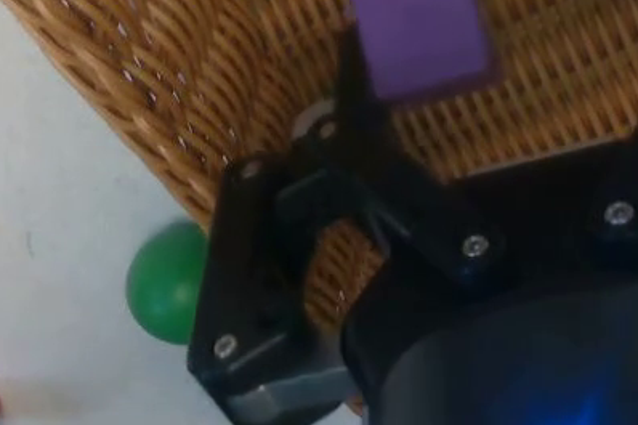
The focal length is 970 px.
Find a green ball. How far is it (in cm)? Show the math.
Pixel: (167, 270)
Endpoints: (153, 336), (175, 223)
Size in the image = √((175 − 153)² + (336 − 223)²) = 115 px
Actual size ≈ 4.2 cm
Depth = focal length × actual size ÷ size in the image = 970 × 4.2 ÷ 115 = 35.4 cm
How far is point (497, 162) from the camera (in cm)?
33.6
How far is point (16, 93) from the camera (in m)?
0.332
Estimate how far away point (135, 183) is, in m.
0.360
